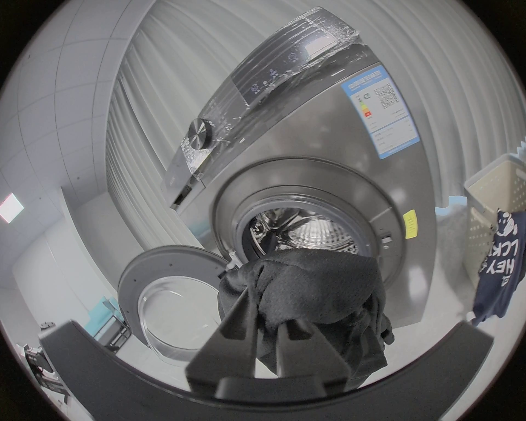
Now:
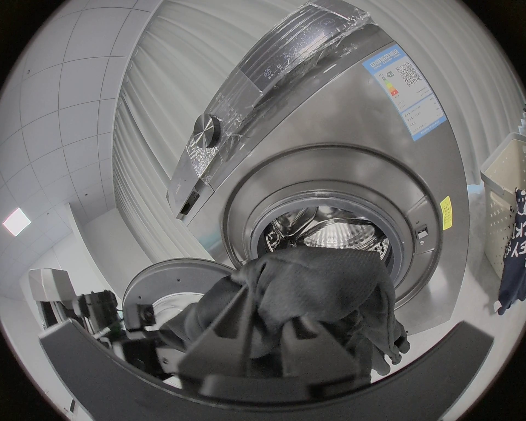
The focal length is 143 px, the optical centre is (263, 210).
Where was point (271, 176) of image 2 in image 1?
[254, 178]
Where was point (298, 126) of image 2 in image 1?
[278, 138]
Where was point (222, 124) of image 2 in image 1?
[213, 129]
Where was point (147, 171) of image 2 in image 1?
[141, 157]
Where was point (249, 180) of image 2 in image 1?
[236, 180]
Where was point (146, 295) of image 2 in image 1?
[141, 278]
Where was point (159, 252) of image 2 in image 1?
[150, 238]
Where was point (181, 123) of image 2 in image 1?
[177, 111]
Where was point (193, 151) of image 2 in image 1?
[187, 149]
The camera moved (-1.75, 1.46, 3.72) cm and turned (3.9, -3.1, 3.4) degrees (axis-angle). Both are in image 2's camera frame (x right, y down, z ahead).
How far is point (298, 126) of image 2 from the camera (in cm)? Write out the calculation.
In image 1: (278, 138)
Lens distortion: too large to triangulate
Depth by eye ≈ 16.4 cm
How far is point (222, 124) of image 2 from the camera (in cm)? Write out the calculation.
In image 1: (213, 129)
Lens distortion: too large to triangulate
Depth by eye ≈ 20.0 cm
